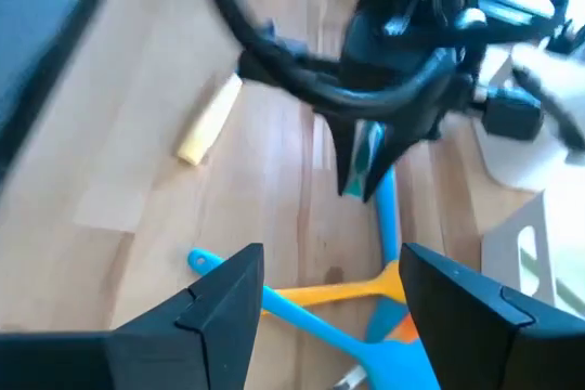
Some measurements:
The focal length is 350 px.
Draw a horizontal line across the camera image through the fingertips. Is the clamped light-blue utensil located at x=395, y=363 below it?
Yes.
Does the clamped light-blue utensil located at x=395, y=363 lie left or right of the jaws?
That's right.
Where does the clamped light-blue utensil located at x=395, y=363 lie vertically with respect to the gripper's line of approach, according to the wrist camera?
13.6 centimeters down in the wrist view.
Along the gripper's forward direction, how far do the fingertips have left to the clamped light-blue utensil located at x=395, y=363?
Still 8.7 centimeters.
